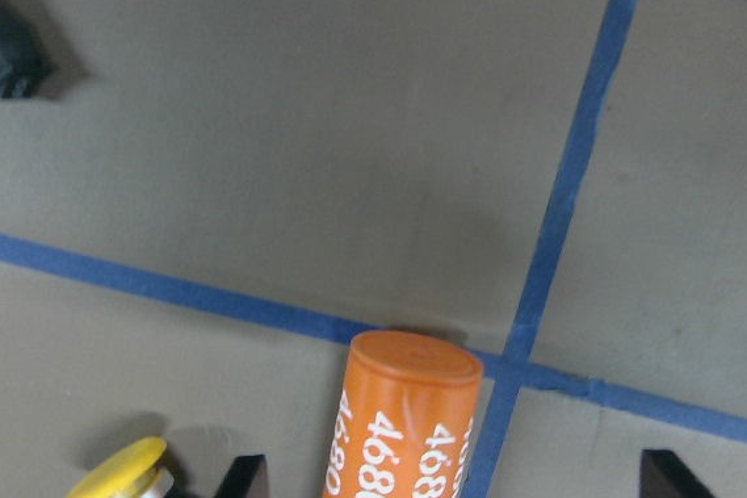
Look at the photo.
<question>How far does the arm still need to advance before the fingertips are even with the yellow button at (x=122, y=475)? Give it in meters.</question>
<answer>The yellow button at (x=122, y=475) is 0.033 meters ahead.</answer>
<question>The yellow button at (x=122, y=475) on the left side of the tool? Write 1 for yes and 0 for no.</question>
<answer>1</answer>
